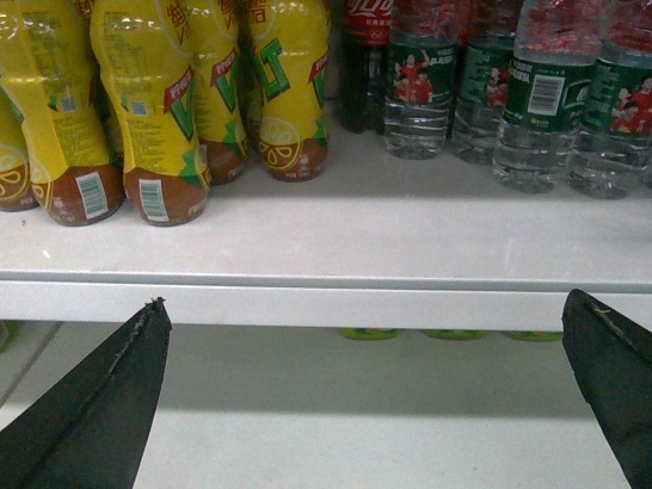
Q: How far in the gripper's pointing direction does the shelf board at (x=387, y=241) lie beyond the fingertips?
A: around 23.6 cm
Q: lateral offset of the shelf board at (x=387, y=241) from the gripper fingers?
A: 4.6 cm right
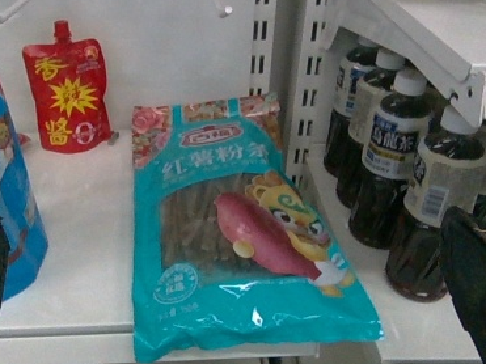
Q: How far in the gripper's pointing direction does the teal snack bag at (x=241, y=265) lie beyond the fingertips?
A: around 26.1 cm
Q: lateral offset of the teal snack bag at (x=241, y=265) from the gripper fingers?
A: 5.5 cm right
